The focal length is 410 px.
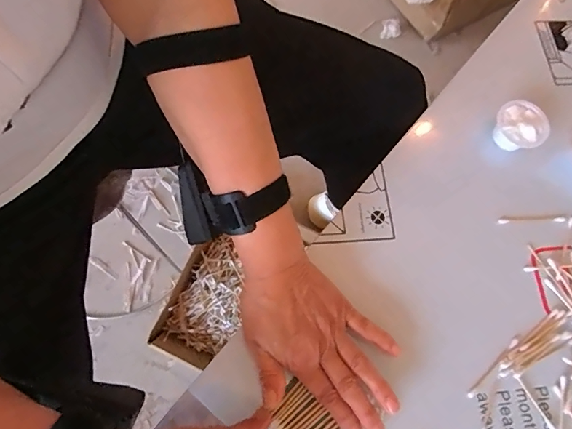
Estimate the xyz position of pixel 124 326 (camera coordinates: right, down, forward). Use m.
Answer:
(-0.327, 0.228, 0.829)

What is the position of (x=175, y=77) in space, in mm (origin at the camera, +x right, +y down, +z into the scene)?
(-77, -94, 284)

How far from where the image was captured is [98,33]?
30.2cm

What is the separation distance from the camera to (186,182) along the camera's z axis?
345mm

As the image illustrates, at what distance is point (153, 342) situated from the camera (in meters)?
0.71

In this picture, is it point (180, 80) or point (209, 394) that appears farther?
point (209, 394)

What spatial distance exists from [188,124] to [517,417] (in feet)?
1.23

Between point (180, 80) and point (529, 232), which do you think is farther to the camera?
point (529, 232)

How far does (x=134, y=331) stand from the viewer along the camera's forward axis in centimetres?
83.9

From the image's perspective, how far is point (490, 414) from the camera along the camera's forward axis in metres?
0.36

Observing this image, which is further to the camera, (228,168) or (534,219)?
(534,219)

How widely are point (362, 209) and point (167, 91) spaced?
8.61 inches

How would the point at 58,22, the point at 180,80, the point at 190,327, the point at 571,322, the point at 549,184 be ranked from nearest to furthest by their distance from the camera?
1. the point at 58,22
2. the point at 180,80
3. the point at 571,322
4. the point at 549,184
5. the point at 190,327

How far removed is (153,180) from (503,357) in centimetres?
72.2

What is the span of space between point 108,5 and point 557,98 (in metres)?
0.47

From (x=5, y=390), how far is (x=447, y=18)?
3.572 ft

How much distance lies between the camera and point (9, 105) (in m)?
0.20

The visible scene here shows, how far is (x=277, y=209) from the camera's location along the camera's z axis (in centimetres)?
33.3

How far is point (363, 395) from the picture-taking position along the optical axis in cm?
34.0

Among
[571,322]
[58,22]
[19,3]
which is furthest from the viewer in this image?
[571,322]

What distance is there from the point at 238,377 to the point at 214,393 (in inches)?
0.93

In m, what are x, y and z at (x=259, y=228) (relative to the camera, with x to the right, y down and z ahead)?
(-0.021, 0.011, 0.323)

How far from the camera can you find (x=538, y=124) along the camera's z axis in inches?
16.84
